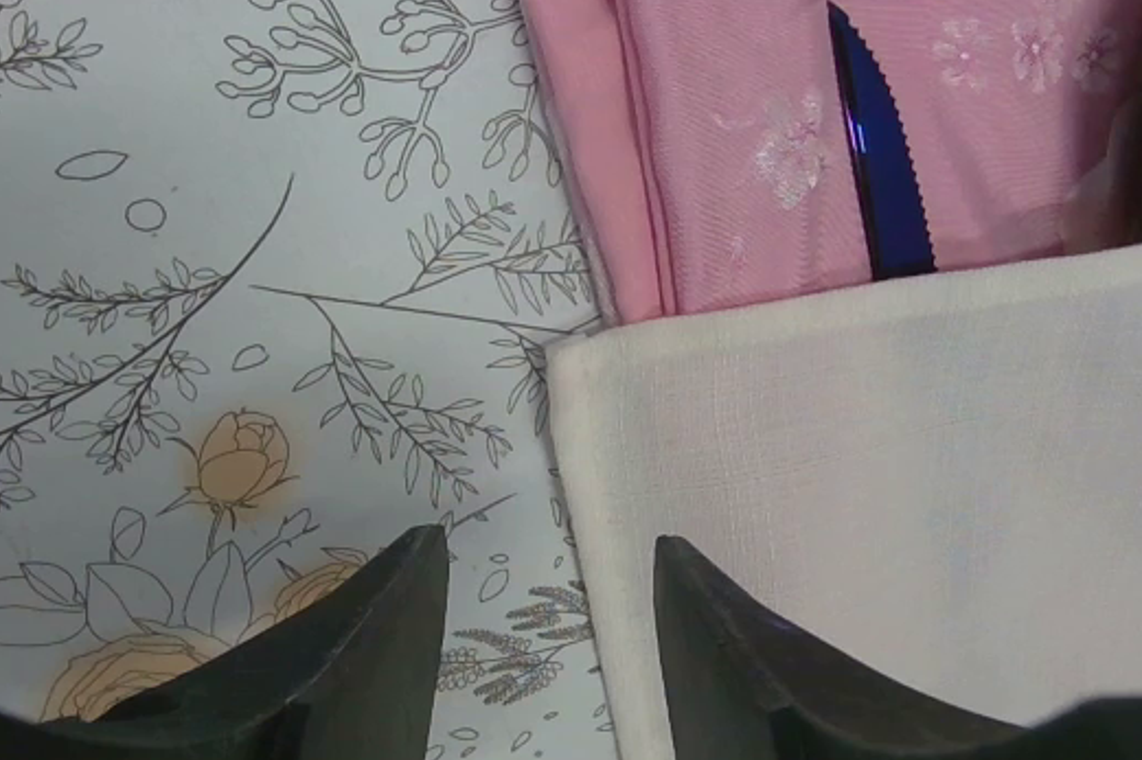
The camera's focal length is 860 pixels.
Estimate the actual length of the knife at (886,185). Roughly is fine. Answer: 0.06 m.
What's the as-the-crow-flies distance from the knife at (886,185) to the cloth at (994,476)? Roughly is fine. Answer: 0.09 m.
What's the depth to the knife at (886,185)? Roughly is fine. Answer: 0.20 m.
